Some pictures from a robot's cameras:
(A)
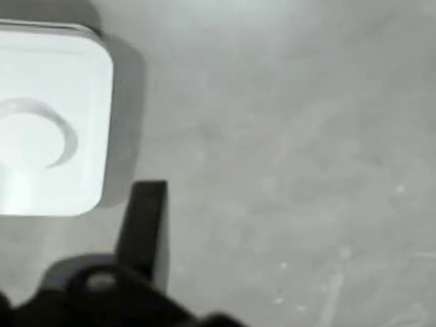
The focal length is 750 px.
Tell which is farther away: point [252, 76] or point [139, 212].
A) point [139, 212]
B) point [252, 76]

B)

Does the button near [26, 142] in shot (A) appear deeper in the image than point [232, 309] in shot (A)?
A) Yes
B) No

B)

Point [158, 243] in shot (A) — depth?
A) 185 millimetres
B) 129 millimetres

B)

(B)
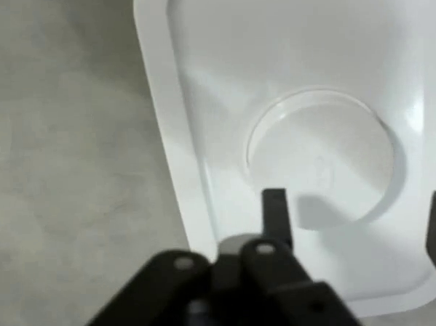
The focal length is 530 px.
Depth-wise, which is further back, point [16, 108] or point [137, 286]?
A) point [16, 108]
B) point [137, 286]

A)

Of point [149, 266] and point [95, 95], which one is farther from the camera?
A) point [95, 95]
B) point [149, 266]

A)

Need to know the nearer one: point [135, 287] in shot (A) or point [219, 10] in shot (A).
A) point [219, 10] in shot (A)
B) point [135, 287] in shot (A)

B)

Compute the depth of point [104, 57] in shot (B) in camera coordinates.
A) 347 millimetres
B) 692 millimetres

A)

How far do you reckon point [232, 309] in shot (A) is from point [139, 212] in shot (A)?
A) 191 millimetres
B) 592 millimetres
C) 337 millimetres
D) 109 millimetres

B)

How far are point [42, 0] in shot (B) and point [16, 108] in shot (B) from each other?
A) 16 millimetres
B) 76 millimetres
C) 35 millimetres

B)

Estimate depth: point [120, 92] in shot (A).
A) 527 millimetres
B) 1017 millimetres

A)

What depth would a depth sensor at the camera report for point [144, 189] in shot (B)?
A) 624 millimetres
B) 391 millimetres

B)

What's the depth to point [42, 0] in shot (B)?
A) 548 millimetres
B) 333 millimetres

B)

